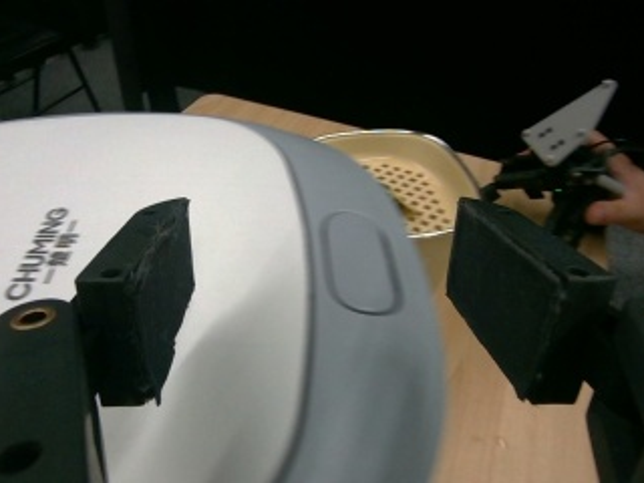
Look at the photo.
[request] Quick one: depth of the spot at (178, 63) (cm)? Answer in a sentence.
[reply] The spot at (178, 63) sits about 136.8 cm away.
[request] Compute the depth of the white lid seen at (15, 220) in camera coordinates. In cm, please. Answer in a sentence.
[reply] The white lid seen at (15, 220) sits about 13.6 cm away.
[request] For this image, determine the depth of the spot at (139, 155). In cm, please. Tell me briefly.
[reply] Around 16.2 cm.
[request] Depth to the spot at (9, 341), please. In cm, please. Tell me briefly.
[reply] Roughly 6.2 cm.
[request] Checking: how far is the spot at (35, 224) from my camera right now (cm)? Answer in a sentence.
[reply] The camera is 13.5 cm from the spot at (35, 224).
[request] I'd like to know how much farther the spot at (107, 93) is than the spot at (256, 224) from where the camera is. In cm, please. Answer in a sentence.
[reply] The spot at (107, 93) sits 182.7 cm further back.
